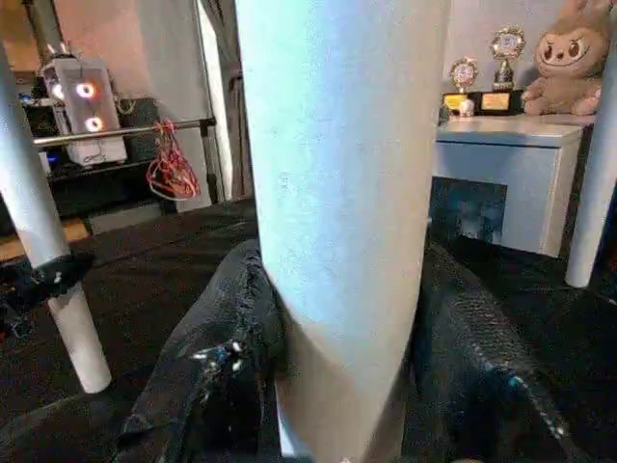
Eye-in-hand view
Question: Measure point [24, 224] to point [605, 409], straight line. In centimeters, please.
Answer: about 51.4 centimetres

Question: From where this photo was taken, how far away is point [24, 224] in centimeters?
Answer: about 30.1 centimetres

Question: What's the range from the camera to point [605, 409] in centimeters?
Answer: about 32.8 centimetres

